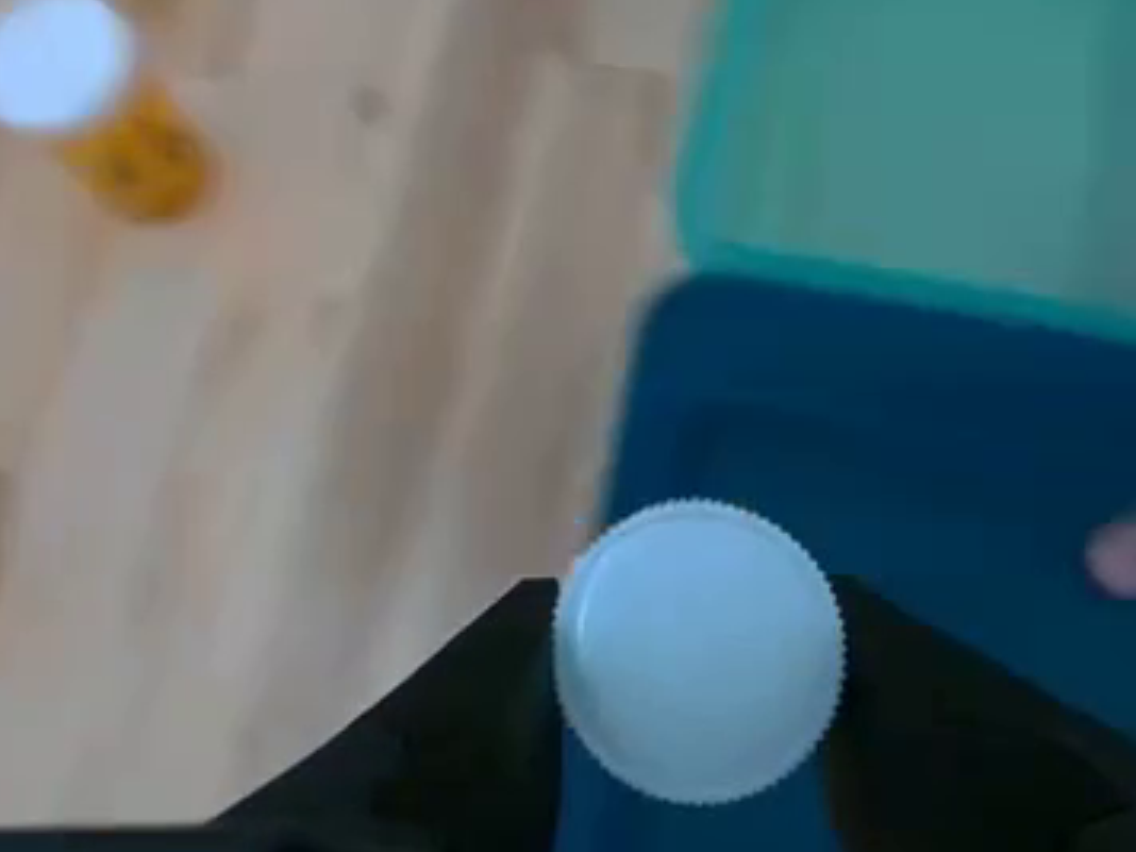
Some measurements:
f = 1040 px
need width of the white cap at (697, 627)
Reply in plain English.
Roughly 24 millimetres.
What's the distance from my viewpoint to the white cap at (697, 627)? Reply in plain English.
The white cap at (697, 627) sits about 87 millimetres away.
